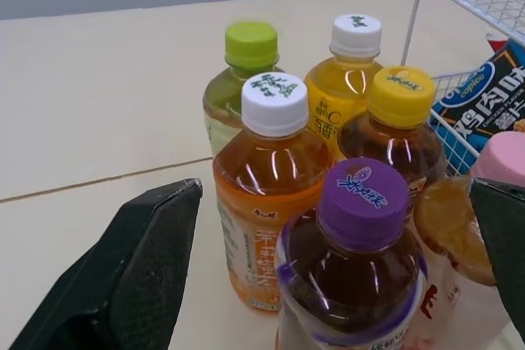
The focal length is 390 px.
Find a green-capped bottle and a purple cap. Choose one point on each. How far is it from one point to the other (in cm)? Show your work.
Green-capped bottle: pixel (252, 41), depth ~ 22.0 cm
Purple cap: pixel (362, 212), depth ~ 12.8 cm
Offset across the image ~ 9.6 cm
Depth offset = 22.0 - 12.8 = 9.2 cm
Total distance = sqrt(offset across the image**2 + depth offset**2) = sqrt(9.6**2 + 9.2**2) = 13.3 cm
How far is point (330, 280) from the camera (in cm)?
14.2
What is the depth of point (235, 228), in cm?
20.5
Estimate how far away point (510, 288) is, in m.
0.084
